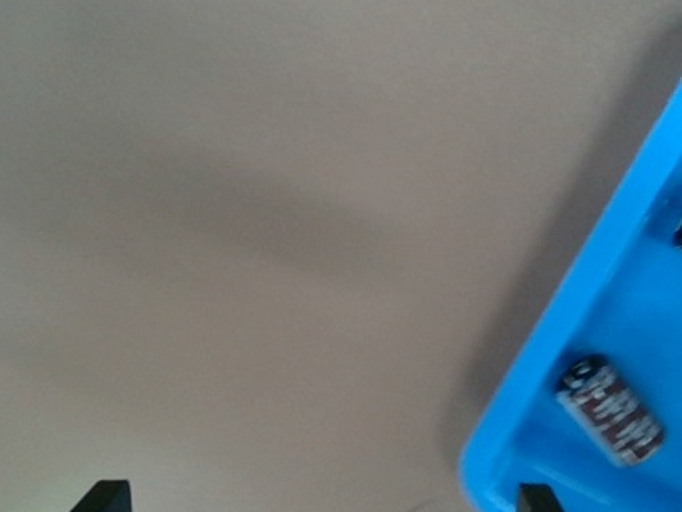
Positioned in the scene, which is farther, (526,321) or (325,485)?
(325,485)

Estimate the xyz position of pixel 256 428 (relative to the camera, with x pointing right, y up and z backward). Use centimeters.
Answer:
(-4.8, -10.0, -37.4)

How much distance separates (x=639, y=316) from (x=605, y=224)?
65 mm

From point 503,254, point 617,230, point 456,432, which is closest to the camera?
point 617,230

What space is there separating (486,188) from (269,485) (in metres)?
0.217

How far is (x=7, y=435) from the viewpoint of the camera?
0.427 m

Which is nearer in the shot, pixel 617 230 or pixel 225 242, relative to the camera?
pixel 617 230

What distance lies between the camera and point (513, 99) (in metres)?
0.284

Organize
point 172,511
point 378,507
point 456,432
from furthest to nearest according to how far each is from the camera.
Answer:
1. point 172,511
2. point 378,507
3. point 456,432

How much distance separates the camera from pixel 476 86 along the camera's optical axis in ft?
0.941

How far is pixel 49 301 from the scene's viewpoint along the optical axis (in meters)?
0.384

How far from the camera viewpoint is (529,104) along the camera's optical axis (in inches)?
11.16

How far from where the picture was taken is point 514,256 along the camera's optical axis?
305 millimetres

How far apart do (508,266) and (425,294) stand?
0.043 m

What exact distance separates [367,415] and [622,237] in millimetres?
167

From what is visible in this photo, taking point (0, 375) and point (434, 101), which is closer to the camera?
point (434, 101)

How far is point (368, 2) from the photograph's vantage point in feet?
0.946

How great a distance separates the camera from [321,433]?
364mm

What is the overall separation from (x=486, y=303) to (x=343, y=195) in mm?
87

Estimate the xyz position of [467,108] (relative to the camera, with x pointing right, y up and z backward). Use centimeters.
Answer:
(5.7, 6.6, -29.1)

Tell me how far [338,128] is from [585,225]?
12.3 cm

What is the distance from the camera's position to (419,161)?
0.304 metres

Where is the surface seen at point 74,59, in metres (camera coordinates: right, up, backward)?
(-0.134, 0.099, -0.333)
